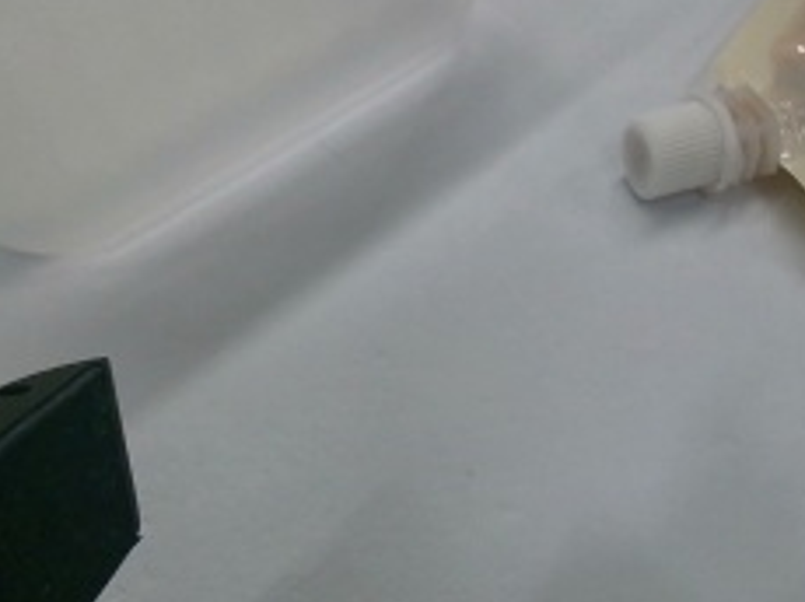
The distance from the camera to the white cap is 15.0 centimeters.
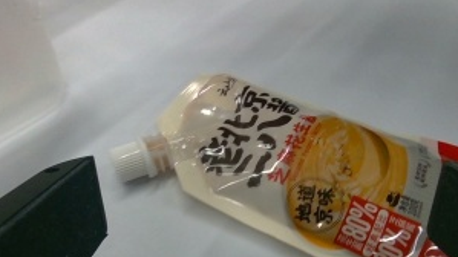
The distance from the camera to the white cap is 15.5 centimeters.
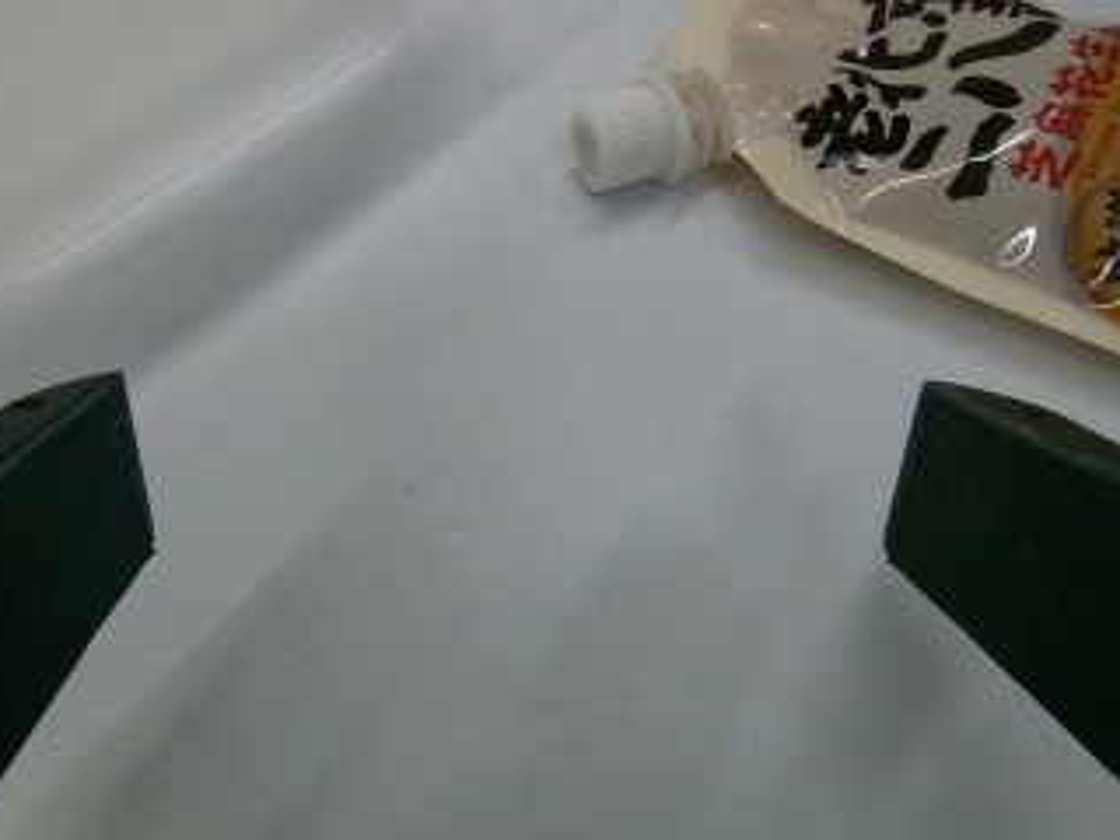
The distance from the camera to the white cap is 14.1 centimeters.
